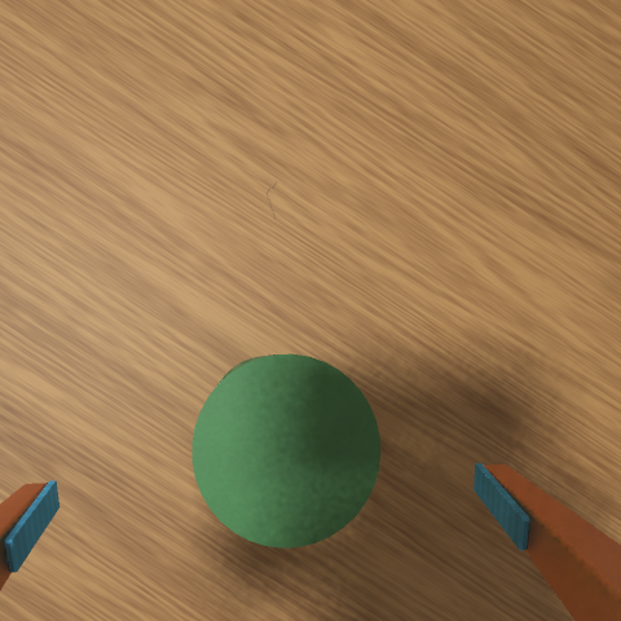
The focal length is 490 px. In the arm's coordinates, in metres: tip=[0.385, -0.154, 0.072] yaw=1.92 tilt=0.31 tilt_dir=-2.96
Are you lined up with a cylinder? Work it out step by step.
Cylinder: at (286, 450)
Going straight down, the gripper lands at: (264, 472)
Offset right in the image: about 0.005 m
Offset up in the image: about 0.004 m
Image right, in the arm's axes = (cos(yaw), sin(yaw)) = (cos(1.92), sin(1.92)) = (-0.342, 0.940)
Image up, in the arm's axes = (-sin(yaw), cos(yaw)) = (-0.940, -0.342)
Move = offset right * image right + offset up * image up = 0.005 * (-0.342, 0.940) + 0.004 * (-0.940, -0.342) = (-0.005, 0.003) m
Target = tip + move = (0.385, -0.154) + (-0.005, 0.003) = (0.380, -0.151) m
Distance to move = sqrt((-0.005)^2 + 0.003^2) = 0.006 m
Lined up (within 0.02 m)? 0.006 < 0.02, so yes
